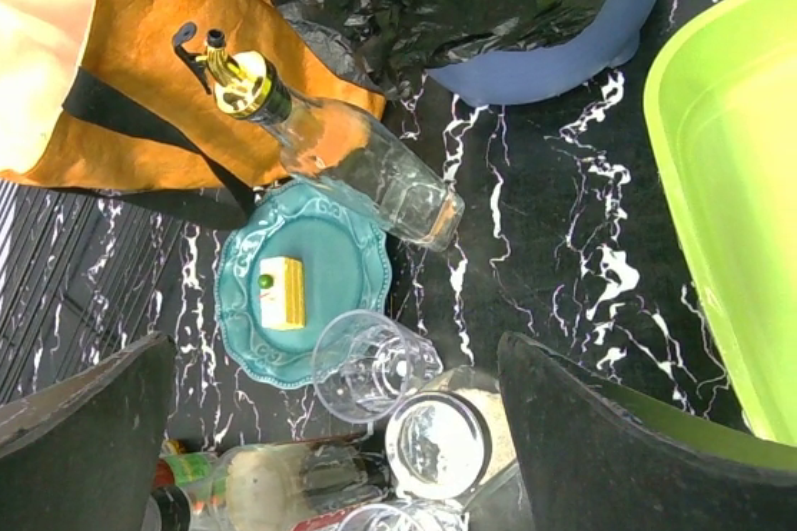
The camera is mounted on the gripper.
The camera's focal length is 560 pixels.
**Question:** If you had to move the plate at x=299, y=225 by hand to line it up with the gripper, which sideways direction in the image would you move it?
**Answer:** right

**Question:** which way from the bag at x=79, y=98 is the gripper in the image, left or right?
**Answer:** right

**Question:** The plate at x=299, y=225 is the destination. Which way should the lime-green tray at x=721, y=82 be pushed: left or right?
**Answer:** left

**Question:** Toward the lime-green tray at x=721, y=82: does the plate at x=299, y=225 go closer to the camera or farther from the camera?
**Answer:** closer

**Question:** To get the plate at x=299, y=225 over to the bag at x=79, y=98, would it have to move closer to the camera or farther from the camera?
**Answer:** closer

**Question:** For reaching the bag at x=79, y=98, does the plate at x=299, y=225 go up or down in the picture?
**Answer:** up

